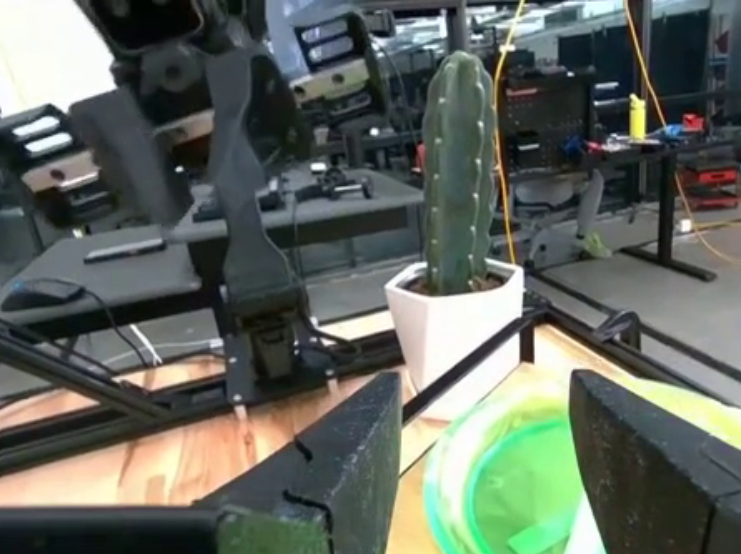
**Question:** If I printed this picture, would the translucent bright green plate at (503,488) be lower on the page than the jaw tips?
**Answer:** yes

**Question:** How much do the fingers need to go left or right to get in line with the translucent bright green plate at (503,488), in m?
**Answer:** right by 0.018 m

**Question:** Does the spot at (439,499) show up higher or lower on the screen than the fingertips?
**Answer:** lower

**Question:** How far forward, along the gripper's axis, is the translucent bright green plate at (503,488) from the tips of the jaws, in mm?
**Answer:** ~109 mm

